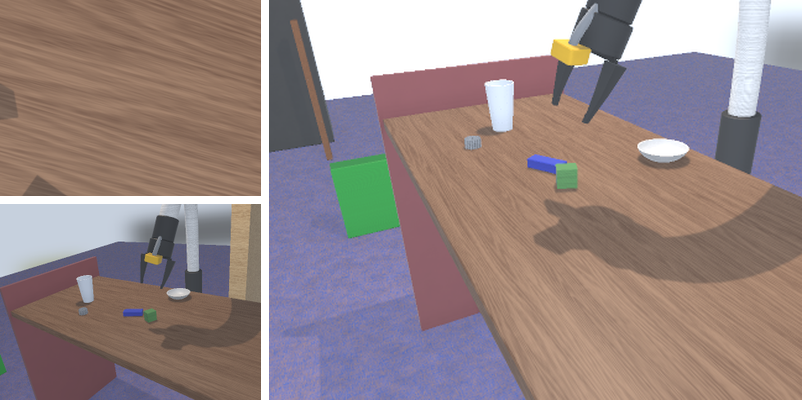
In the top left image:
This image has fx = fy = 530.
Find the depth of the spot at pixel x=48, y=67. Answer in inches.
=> Its depth is about 9.0 inches.
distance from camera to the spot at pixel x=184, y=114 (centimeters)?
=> 24.5 centimeters from the camera.
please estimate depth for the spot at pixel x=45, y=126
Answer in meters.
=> Approximately 0.225 meters.
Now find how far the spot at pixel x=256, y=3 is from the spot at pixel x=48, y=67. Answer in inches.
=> It comes to 4.3 inches.
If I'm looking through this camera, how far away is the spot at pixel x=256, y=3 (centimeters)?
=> About 26.6 centimeters.
